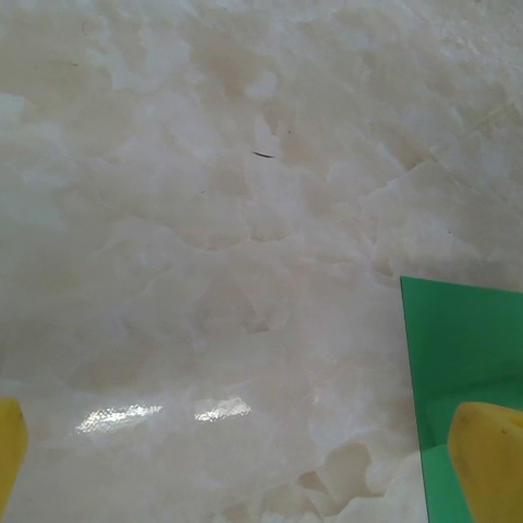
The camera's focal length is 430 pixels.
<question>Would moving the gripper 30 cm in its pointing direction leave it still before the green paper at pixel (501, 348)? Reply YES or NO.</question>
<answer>NO</answer>
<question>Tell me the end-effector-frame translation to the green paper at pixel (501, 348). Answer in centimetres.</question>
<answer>right by 16.0 cm, down by 8.6 cm and forward by 14.1 cm</answer>
